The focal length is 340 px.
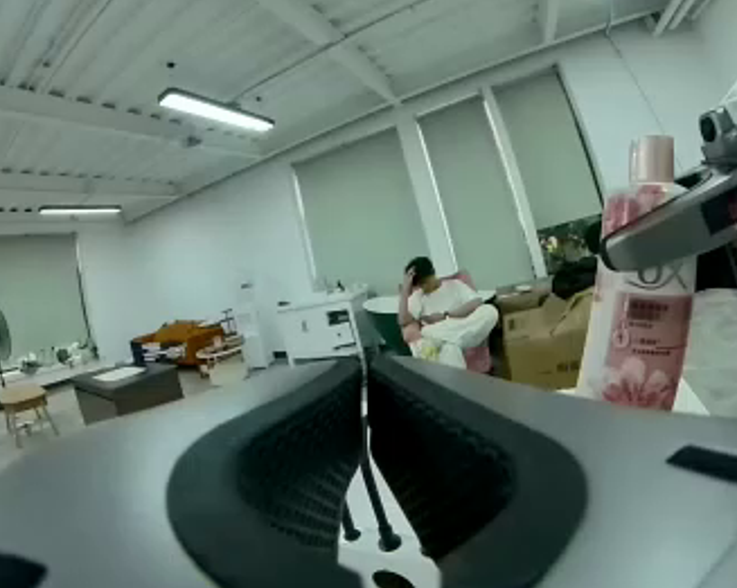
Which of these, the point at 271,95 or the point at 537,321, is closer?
the point at 537,321

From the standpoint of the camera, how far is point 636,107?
2.513 m

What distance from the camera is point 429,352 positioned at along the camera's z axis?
2.013 m

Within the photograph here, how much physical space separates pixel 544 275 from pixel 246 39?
3521mm

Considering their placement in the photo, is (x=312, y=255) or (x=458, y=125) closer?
(x=458, y=125)

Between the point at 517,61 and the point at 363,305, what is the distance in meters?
3.040

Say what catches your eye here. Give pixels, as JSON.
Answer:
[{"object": "bottle", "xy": [638, 296]}]

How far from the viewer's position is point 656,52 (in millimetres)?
2245

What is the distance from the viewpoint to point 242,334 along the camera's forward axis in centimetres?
414.0

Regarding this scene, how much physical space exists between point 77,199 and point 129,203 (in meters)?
0.971

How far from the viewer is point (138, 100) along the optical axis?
2169 mm

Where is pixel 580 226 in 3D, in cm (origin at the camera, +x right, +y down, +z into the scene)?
(218.4, -59.4, 315.8)

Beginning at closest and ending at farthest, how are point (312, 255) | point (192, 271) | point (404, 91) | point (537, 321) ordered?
point (537, 321) < point (404, 91) < point (312, 255) < point (192, 271)

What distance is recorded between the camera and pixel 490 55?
2700 mm

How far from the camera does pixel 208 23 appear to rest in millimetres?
1575

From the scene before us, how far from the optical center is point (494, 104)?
10.066 ft

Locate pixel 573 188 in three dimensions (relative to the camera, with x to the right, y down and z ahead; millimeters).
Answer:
(2140, -991, 3106)

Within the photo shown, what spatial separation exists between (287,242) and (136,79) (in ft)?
8.870
